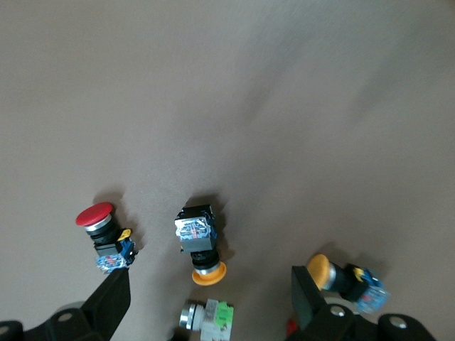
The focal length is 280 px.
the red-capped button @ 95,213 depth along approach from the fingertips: 125 millimeters
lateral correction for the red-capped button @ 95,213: left by 128 millimeters
